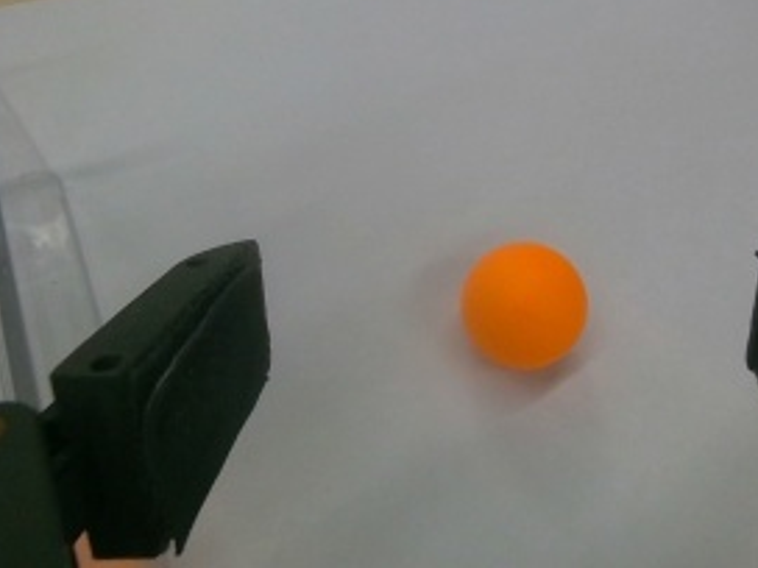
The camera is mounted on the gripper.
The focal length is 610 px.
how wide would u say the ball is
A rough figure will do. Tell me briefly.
roughly 39 millimetres

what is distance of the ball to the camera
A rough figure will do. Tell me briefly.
Close to 179 millimetres.

